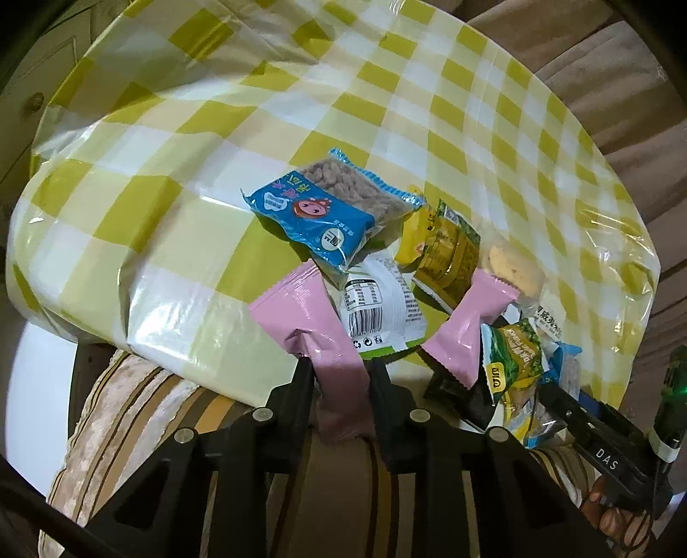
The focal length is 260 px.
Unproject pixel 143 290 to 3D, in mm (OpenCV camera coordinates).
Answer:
(-110, -3, 120)

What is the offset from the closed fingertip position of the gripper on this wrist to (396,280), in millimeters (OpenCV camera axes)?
(32, -43, 13)

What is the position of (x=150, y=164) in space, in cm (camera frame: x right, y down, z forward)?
(-14.0, -9.8, 14.2)

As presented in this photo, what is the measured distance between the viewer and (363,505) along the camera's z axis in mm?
85

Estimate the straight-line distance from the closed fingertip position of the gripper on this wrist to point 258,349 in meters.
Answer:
0.04

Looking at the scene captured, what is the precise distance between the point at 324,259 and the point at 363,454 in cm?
10.0

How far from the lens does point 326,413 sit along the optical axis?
4.40 inches

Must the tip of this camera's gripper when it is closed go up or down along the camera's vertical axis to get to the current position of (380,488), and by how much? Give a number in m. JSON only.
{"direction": "down", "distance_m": 0.051}

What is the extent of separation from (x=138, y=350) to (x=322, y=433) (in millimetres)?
108

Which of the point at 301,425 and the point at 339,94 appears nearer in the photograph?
the point at 301,425

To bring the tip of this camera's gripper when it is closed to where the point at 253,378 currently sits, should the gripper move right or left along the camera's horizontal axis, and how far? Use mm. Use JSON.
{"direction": "left", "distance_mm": 44}

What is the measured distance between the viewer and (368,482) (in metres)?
0.10

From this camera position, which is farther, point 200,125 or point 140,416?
point 200,125

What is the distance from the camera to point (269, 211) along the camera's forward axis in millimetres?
141

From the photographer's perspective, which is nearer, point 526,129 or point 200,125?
point 200,125

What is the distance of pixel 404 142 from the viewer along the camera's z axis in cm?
23.6

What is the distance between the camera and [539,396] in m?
0.16

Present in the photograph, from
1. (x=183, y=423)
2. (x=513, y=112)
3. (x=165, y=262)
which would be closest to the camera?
(x=183, y=423)

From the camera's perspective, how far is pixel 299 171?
0.16 metres

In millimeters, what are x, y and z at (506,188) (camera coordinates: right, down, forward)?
(221, -142, 279)

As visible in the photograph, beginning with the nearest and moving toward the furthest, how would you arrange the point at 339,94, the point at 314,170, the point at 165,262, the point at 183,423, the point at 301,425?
1. the point at 301,425
2. the point at 183,423
3. the point at 165,262
4. the point at 314,170
5. the point at 339,94

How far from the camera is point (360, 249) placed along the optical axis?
0.490ft

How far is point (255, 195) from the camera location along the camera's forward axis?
0.15 meters

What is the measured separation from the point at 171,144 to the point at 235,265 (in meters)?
0.13

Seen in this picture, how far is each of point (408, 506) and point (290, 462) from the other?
0.226 feet

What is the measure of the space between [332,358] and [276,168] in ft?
0.47

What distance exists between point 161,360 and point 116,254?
0.07 m
